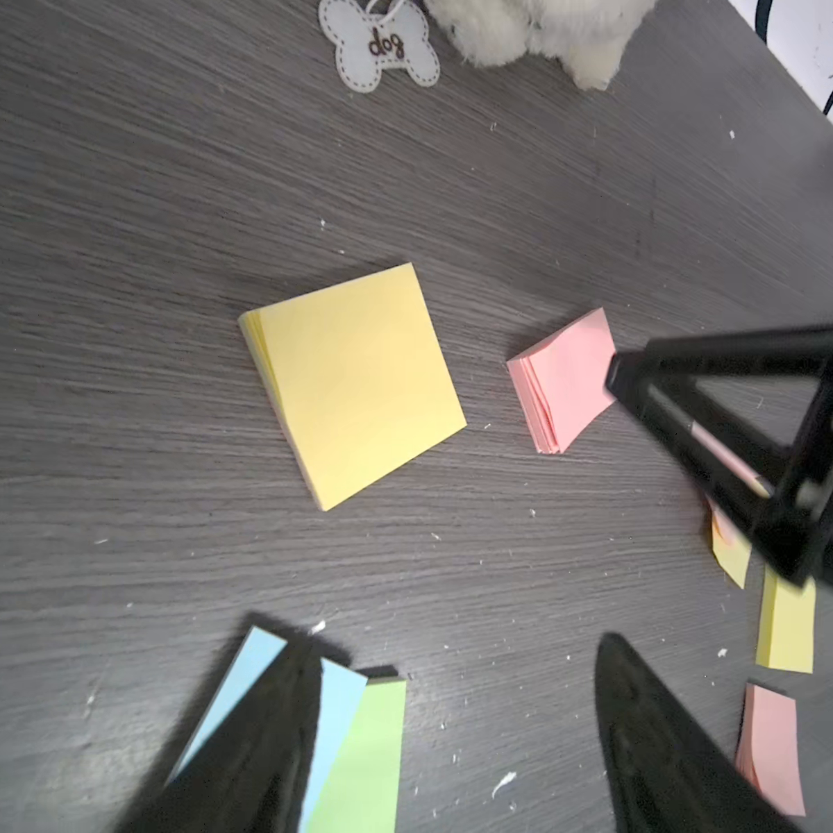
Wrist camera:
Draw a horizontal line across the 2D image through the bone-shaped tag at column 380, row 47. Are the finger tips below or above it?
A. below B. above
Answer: A. below
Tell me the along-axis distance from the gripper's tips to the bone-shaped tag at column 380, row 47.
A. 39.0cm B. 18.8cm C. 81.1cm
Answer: B. 18.8cm
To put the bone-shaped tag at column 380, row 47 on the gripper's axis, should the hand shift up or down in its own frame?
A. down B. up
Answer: B. up
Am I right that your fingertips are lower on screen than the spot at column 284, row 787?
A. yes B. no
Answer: B. no
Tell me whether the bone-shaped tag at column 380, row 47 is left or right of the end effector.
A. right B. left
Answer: B. left
